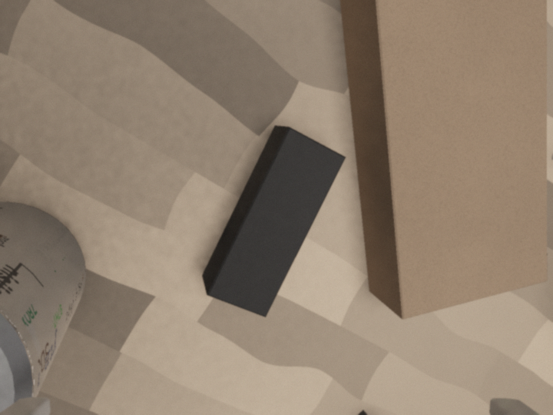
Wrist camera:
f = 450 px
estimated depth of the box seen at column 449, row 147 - 230 mm.
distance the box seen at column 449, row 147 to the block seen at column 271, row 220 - 98 mm.
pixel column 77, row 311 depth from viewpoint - 244 mm.
